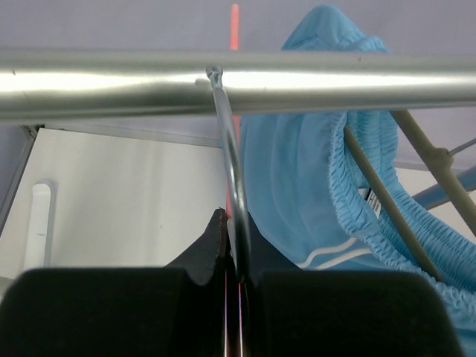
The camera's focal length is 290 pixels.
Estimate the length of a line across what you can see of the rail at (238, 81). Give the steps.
Physical size ≈ 1.8 cm
Edges: (238, 53), (238, 114)
Apparent size = 114 - 53 = 61 px
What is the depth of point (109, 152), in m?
0.586
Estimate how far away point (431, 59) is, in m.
0.101
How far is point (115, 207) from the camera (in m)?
0.545
